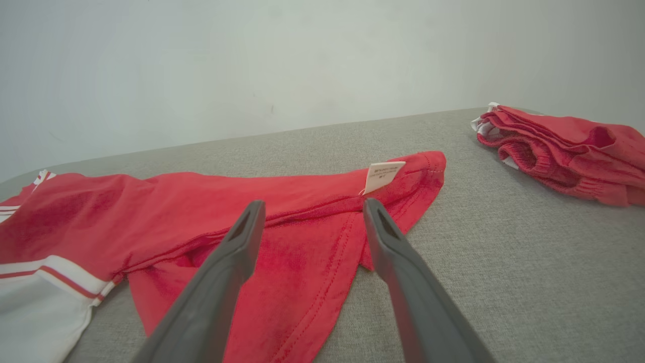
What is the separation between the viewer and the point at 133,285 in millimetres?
172

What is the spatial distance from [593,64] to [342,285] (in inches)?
29.48

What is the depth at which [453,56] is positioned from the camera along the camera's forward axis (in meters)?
0.50

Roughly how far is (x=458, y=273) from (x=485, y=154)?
0.17m

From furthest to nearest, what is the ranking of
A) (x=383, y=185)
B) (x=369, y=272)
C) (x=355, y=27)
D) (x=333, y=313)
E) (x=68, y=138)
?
(x=68, y=138) > (x=355, y=27) > (x=383, y=185) > (x=369, y=272) > (x=333, y=313)

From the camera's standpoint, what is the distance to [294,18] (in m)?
0.47

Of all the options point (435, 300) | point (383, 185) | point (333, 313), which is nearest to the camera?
point (435, 300)

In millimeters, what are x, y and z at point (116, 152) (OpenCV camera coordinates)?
(-540, -122, 622)

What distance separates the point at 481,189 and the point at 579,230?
0.07 metres

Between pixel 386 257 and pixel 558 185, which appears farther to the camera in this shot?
pixel 558 185

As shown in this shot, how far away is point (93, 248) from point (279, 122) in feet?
1.52

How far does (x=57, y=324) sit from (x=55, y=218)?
9.8 centimetres

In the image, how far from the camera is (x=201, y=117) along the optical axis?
0.57 meters

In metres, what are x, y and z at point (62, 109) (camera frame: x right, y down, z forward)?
(-0.633, -0.216, 0.559)

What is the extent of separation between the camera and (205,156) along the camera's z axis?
1.163 ft

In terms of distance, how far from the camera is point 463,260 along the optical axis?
0.554 feet

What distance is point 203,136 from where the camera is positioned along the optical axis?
60.0 cm

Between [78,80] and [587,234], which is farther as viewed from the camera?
[78,80]

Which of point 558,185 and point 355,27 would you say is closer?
point 558,185

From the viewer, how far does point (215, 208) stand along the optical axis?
0.684 ft

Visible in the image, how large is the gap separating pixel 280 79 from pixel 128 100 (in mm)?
359

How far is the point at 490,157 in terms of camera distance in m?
0.26

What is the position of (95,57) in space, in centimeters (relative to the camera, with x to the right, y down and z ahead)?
(-49.1, -30.5, 50.1)
